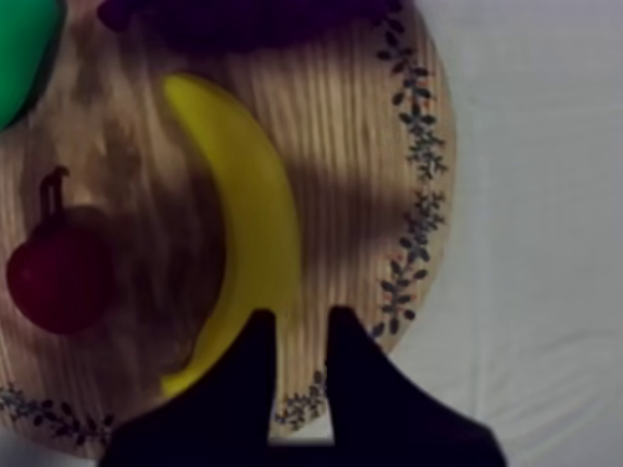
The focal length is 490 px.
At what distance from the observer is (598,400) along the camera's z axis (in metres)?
0.332

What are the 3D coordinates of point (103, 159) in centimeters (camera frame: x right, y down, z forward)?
(-9.3, -3.3, 20.2)

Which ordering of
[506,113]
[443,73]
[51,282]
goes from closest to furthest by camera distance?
[51,282] < [443,73] < [506,113]

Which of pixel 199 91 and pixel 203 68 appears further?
pixel 203 68

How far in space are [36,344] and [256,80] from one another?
16.5cm

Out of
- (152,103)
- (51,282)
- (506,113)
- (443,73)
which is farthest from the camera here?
(506,113)

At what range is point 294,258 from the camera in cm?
20.3

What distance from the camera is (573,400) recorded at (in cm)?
32.1

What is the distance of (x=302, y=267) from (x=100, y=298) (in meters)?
0.096

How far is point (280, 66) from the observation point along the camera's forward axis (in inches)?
8.43

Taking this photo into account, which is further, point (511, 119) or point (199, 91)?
point (511, 119)

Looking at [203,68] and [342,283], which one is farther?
[342,283]

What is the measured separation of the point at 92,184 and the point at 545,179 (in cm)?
25.1

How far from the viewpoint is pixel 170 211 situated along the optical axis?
0.214 meters

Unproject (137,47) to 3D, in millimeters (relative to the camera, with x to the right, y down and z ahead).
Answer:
(-79, -84, 197)

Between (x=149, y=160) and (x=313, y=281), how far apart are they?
9.6cm

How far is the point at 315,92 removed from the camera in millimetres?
219

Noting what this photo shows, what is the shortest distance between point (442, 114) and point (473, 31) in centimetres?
5.8

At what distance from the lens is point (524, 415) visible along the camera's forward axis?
0.306 m

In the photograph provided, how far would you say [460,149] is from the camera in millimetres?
250

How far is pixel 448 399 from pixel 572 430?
0.487 ft

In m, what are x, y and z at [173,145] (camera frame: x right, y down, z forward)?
(-0.062, -0.039, 0.209)

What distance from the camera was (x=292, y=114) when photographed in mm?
220
